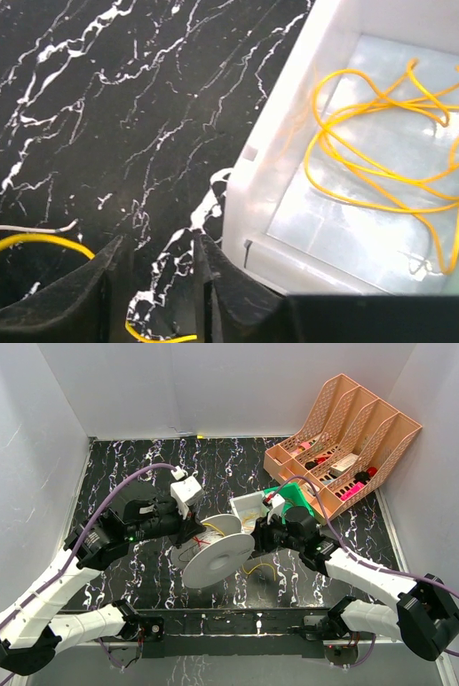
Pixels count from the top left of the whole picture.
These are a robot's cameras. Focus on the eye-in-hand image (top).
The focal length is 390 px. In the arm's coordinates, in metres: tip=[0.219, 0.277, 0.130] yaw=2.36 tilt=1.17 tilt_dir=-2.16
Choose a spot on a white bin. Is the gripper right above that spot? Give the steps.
White bin: at (266, 157)
Going straight down, the gripper lands at: (238, 263)
Gap right in the picture ≈ 0.036 m
Gap up in the picture ≈ 0.042 m
Picture right, in the arm's axes = (cos(yaw), sin(yaw)) = (cos(2.36), sin(2.36)) = (-0.710, 0.704)
Picture up, in the arm's axes = (-sin(yaw), cos(yaw)) = (-0.704, -0.710)
Move = gap right × picture right + gap up × picture up = 0.036 × (-0.710, 0.704) + 0.042 × (-0.704, -0.710) = (-0.055, -0.004) m
Goal = tip + move = (0.219, 0.277) + (-0.055, -0.004) = (0.164, 0.273) m
Length of the move = √((-0.055)² + (-0.004)²) = 0.055 m
Lined up (within 0.02 m)? 0.055 ≥ 0.02, so no
